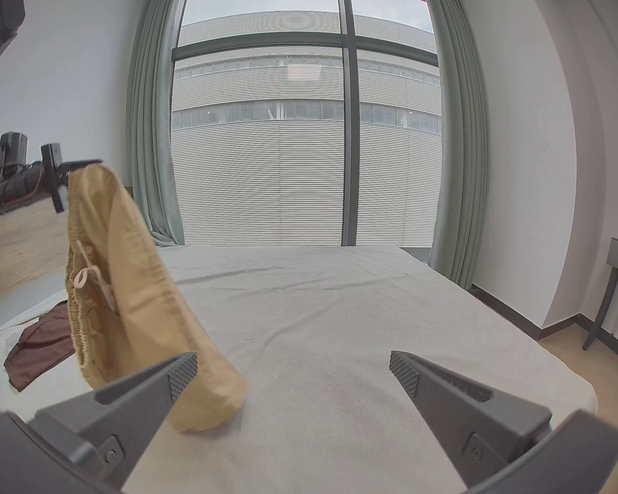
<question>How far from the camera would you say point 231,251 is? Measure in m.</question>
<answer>about 1.294 metres</answer>
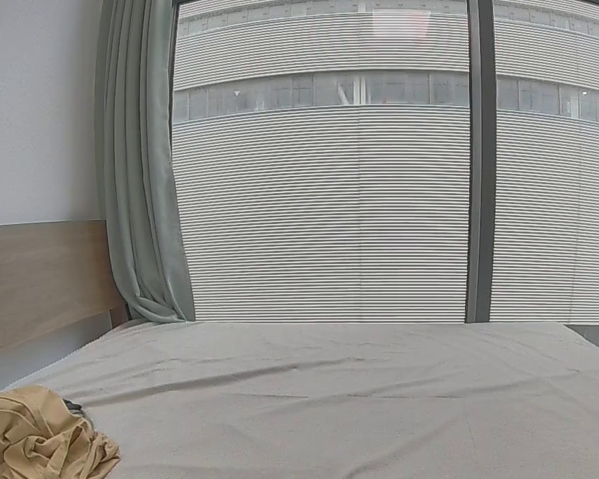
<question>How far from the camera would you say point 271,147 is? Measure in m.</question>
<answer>about 1.600 metres</answer>
